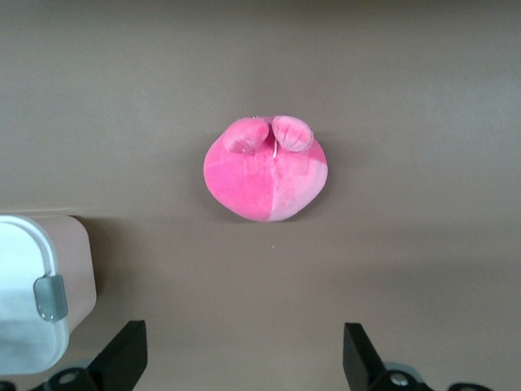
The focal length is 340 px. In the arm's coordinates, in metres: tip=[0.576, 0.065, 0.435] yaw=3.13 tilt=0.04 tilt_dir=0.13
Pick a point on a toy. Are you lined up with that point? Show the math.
Toy: pixel (265, 169)
Where the gripper would land: (271, 221)
Gap right in the image ≈ -0.005 m
Gap up in the image ≈ 0.078 m
Image right, in the arm's axes = (cos(yaw), sin(yaw)) = (cos(3.13), sin(3.13)) = (-1.000, 0.012)
Image up, in the arm's axes = (-sin(yaw), cos(yaw)) = (-0.012, -1.000)
Move = gap right × image right + gap up × image up = -0.005 × (-1.000, 0.012) + 0.078 × (-0.012, -1.000) = (0.004, -0.078) m
New position = tip + move = (0.576, 0.065) + (0.004, -0.078) = (0.580, -0.013) m
Distance to move = √(0.004² + (-0.078)²) = 0.078 m
Lined up (within 0.02 m)? 0.078 ≥ 0.02, so no
